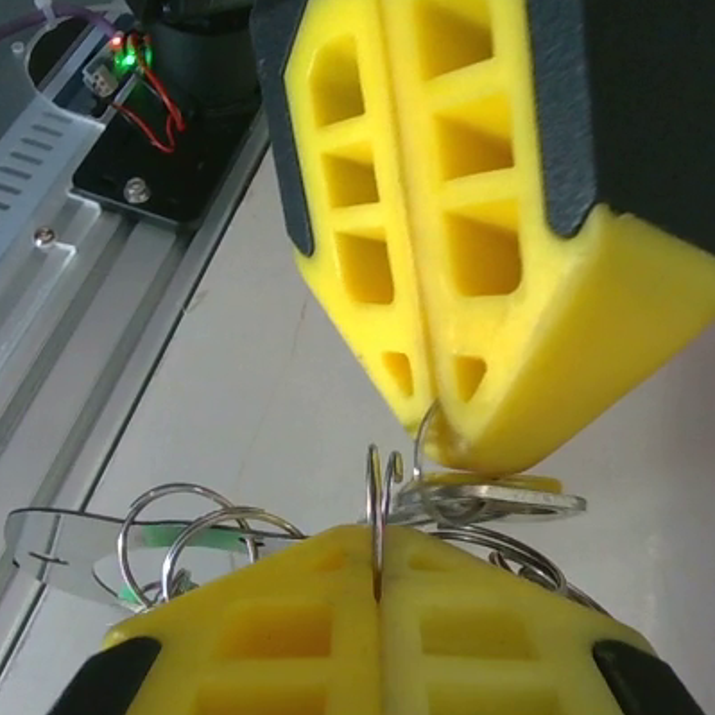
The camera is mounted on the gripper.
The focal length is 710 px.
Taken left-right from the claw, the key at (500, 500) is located 0.7in to the right.
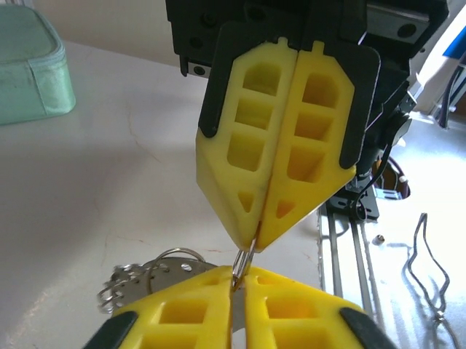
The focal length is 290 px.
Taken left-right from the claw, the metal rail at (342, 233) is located 5.2in to the right.
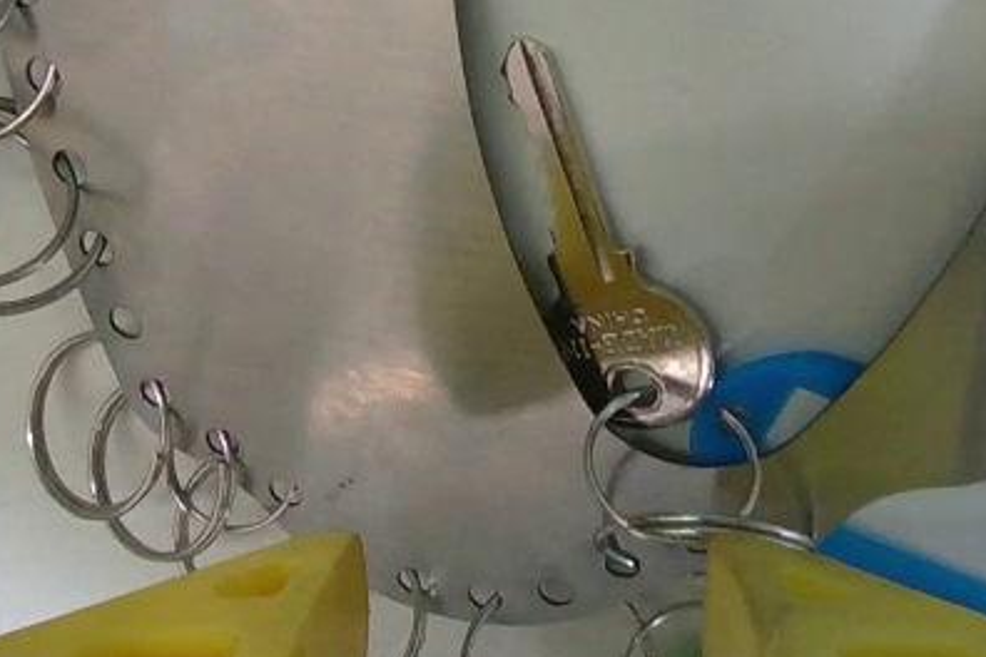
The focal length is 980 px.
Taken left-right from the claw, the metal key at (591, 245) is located 0.2in to the right.
